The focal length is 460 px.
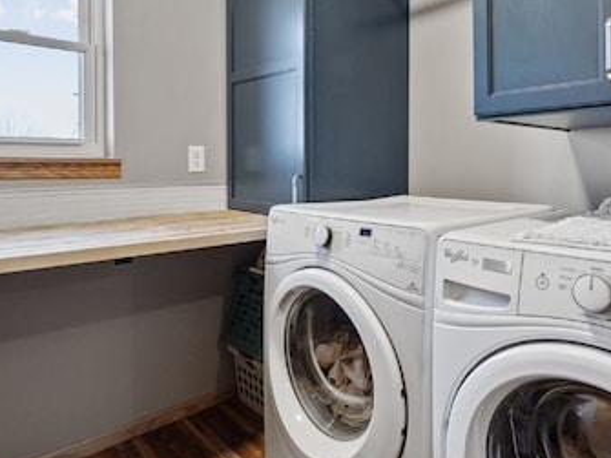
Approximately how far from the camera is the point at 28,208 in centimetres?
178

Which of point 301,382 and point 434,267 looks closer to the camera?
point 434,267

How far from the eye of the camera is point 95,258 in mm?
1366

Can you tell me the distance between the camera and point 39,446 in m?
1.92

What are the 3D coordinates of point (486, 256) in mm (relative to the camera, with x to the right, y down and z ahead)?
(371, 52, 901)

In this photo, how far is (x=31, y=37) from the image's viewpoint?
181cm

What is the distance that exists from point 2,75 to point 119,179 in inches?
21.5

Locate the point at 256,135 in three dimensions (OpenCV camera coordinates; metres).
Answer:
(-0.21, -0.43, 2.04)

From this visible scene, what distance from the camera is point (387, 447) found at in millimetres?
1144

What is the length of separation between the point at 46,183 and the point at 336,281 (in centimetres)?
123

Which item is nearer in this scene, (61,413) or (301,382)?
(301,382)

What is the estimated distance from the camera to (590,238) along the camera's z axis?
33.1 inches

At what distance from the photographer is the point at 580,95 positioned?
1026 millimetres

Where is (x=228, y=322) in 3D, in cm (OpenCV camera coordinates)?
(-34, 42, 230)

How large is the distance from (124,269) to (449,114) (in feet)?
4.99

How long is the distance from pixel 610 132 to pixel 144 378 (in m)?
2.06

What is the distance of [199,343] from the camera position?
7.33 feet

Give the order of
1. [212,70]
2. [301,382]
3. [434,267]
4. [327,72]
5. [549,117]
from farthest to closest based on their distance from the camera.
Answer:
1. [212,70]
2. [327,72]
3. [301,382]
4. [549,117]
5. [434,267]

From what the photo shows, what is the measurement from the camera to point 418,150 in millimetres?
2082

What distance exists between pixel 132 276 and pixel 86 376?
0.40 meters

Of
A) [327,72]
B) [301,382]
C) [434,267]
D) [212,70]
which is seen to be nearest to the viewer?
[434,267]

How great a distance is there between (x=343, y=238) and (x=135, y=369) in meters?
1.28

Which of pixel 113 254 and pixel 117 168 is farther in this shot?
pixel 117 168
